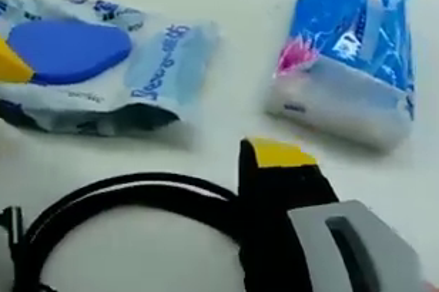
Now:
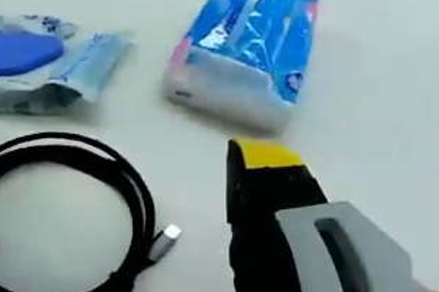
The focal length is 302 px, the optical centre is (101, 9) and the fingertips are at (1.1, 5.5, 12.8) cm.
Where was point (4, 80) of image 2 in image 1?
[63, 92]
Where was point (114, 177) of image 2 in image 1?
[229, 221]
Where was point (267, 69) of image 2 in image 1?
[401, 85]
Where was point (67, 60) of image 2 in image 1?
[143, 63]
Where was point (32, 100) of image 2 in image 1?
[102, 119]
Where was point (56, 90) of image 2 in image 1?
[141, 110]
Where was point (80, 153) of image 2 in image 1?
[186, 195]
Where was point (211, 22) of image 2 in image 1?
[333, 23]
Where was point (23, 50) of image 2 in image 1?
[80, 48]
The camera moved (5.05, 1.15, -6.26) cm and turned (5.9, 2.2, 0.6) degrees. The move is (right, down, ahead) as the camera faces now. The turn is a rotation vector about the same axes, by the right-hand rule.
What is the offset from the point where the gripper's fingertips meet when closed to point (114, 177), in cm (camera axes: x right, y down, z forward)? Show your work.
In image 1: (229, 221)
Lens distortion: too large to triangulate
Depth by eye ≈ 16.3 cm
Right of the camera ≈ 0.8 cm
Down from the camera ≈ 10.2 cm
Offset = (right, down, depth) - fingertips = (0.8, 10.2, 16.3) - (1.1, 5.5, 12.8) = (-0.3, 4.7, 3.5) cm
Between the fingers? no
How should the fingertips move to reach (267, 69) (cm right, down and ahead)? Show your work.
In image 1: (401, 85)
Lens distortion: too large to triangulate
Depth by eye ≈ 15.4 cm
Right of the camera ≈ 9.6 cm
Down from the camera ≈ 3.5 cm
Offset = (right, down, depth) - fingertips = (9.6, 3.5, 15.4) - (1.1, 5.5, 12.8) = (8.5, -2.0, 2.6) cm
Between the fingers? no
